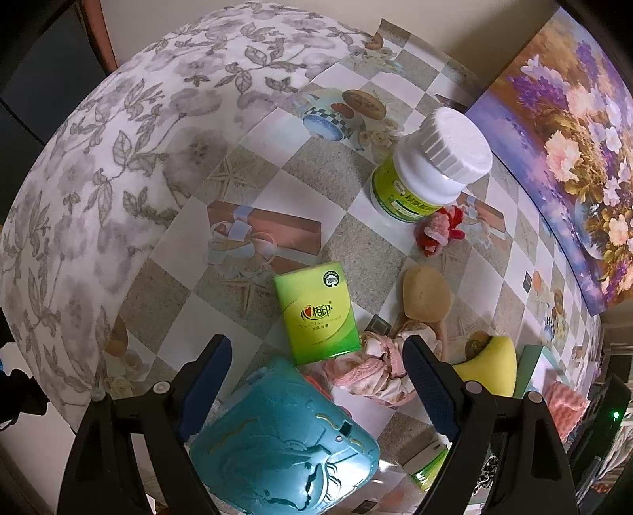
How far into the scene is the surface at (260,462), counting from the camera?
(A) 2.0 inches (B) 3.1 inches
(B) 3.1 inches
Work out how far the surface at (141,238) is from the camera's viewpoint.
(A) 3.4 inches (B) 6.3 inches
(B) 6.3 inches
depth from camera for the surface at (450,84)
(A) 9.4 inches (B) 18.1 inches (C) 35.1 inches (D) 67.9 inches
(A) 9.4 inches
